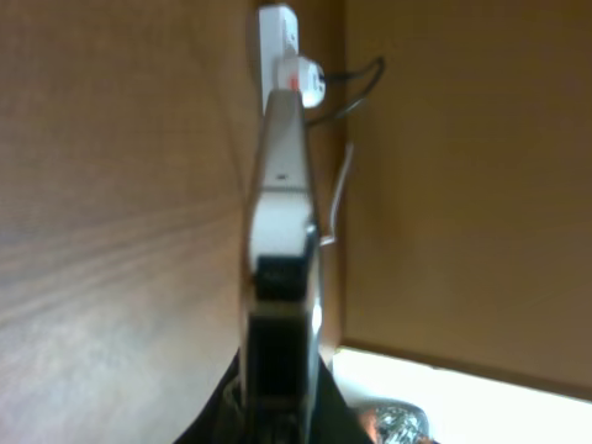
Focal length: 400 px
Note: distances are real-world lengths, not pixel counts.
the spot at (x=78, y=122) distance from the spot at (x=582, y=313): 0.835 m.
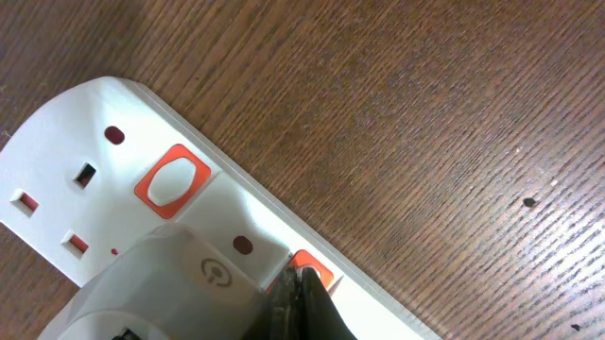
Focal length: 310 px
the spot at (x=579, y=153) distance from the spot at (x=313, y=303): 0.104 m.
